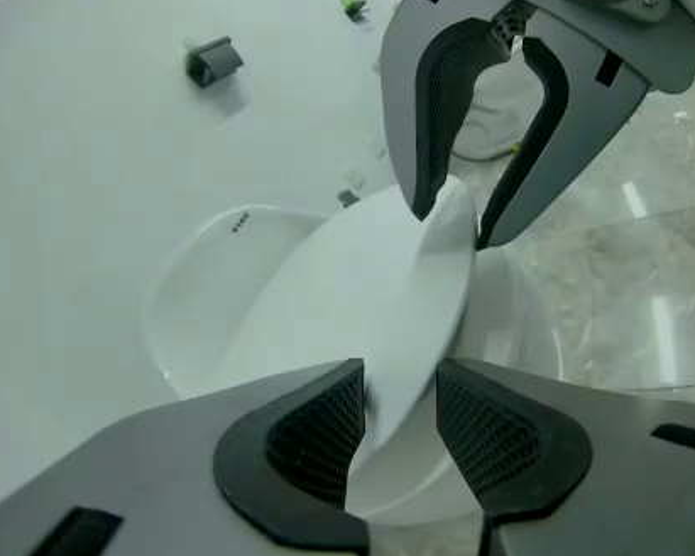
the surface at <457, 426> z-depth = 9 cm
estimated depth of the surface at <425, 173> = 11 cm
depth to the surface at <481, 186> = 95 cm
